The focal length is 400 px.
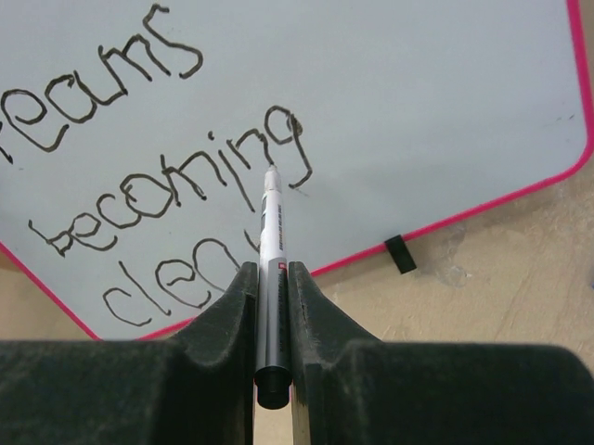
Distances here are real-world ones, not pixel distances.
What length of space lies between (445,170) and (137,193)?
8.33 inches

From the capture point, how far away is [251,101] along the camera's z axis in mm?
251

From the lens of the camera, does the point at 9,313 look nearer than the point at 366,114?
No

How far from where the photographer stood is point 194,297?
1.068ft

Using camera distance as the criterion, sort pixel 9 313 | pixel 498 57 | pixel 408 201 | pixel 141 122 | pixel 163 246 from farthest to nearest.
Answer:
1. pixel 9 313
2. pixel 163 246
3. pixel 408 201
4. pixel 141 122
5. pixel 498 57

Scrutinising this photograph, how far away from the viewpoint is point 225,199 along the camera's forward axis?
0.284 m

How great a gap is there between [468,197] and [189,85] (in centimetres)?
19.7

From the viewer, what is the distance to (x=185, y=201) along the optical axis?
285 mm

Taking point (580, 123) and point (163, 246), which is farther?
point (163, 246)

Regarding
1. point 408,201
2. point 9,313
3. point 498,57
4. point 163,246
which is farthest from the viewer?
point 9,313

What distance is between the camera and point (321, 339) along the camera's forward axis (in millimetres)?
78

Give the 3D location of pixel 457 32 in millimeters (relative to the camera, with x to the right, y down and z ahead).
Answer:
(90, -107, 231)

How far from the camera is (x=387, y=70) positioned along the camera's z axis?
0.792ft

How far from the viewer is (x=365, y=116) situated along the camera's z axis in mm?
254

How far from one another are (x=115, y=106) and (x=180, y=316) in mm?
176

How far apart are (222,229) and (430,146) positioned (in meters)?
0.154

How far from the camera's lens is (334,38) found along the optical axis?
0.233m

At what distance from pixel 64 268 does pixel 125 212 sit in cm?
8.0

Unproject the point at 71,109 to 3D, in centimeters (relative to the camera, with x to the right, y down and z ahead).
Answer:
(-14.6, -7.3, 25.4)

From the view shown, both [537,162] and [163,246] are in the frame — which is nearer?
[537,162]

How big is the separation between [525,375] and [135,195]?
28.5 centimetres

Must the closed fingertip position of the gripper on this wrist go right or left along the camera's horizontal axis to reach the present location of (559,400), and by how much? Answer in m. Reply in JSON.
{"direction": "right", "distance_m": 0.030}

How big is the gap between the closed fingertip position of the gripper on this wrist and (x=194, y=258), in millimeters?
174

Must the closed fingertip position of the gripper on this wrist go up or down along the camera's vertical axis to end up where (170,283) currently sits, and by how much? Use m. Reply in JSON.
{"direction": "down", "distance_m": 0.031}

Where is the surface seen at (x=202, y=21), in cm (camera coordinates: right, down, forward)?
(-5.4, -11.5, 22.9)

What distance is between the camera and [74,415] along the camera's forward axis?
1.18 inches

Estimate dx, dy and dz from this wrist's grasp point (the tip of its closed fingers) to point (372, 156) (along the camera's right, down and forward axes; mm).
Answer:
(58, -61, 118)
